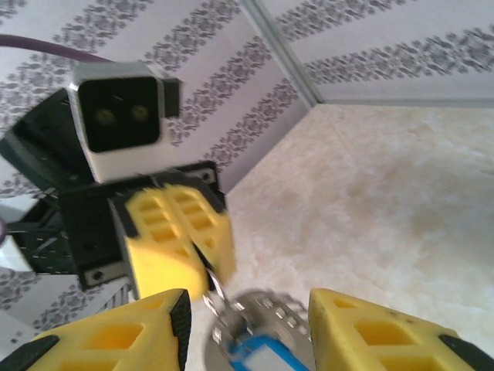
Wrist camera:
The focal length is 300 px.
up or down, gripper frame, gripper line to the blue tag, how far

4.7cm down

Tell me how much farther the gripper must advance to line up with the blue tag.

1.7cm

